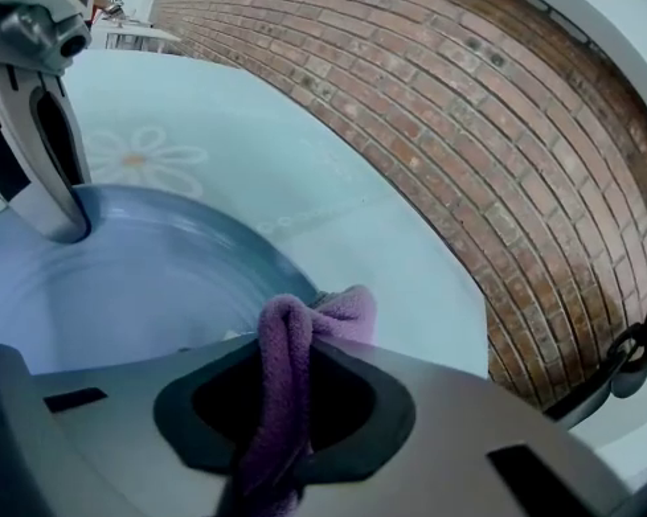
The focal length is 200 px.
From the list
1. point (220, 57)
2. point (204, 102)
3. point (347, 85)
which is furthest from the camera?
point (220, 57)

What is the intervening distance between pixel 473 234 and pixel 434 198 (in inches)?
5.29

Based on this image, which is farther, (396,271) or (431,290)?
(431,290)

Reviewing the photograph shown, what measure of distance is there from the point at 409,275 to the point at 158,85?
1.851 ft

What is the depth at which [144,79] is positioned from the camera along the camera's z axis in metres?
0.205

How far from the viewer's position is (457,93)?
0.352 meters

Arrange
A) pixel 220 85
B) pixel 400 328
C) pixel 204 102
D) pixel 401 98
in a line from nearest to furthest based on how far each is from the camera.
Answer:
pixel 400 328 < pixel 204 102 < pixel 220 85 < pixel 401 98

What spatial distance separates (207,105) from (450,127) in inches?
21.50

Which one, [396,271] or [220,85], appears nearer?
[396,271]

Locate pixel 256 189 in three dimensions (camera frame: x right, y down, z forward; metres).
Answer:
(-0.075, -0.077, 0.206)

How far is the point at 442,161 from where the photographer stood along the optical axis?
1.445 feet

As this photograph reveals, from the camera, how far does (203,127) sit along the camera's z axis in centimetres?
21.7

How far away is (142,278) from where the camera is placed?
0.303 ft

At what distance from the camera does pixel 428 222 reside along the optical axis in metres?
0.502

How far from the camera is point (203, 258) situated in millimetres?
121

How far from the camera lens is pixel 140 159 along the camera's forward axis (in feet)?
0.443

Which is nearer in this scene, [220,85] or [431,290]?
[431,290]

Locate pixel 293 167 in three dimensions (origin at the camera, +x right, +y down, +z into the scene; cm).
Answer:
(-4.4, -13.9, 28.1)

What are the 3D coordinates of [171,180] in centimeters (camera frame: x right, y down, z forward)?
(-14.2, -7.2, 14.7)

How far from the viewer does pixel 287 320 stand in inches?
3.80

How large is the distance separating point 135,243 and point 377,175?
0.526 metres

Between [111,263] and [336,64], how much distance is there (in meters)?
0.735

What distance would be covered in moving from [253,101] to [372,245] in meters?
0.448
